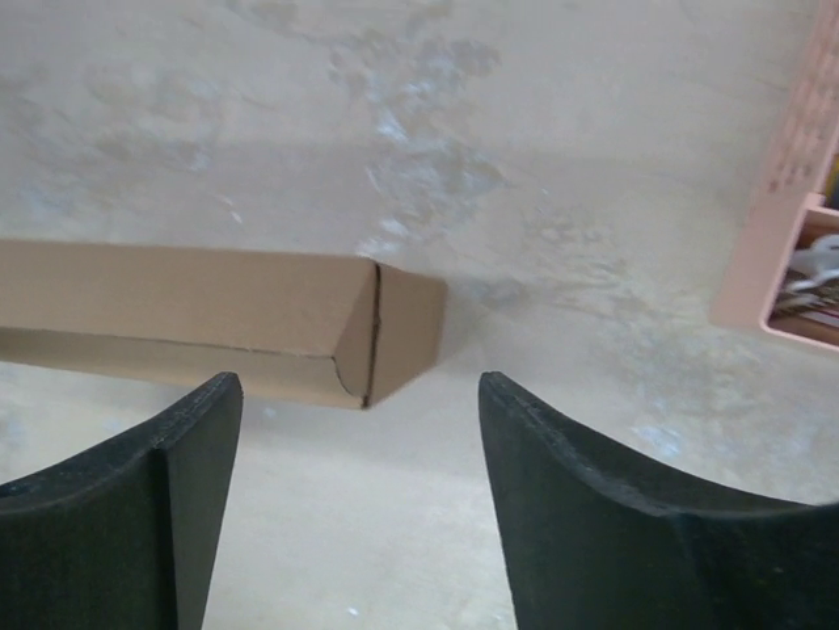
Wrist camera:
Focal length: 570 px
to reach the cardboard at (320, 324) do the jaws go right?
No.
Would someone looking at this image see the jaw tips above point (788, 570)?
Yes.
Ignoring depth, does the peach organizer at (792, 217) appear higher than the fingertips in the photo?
Yes.
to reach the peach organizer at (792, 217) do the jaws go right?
Yes.
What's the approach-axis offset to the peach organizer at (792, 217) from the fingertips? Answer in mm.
135 mm or so.
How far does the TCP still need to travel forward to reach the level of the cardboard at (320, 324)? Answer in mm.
That'd be 52 mm.
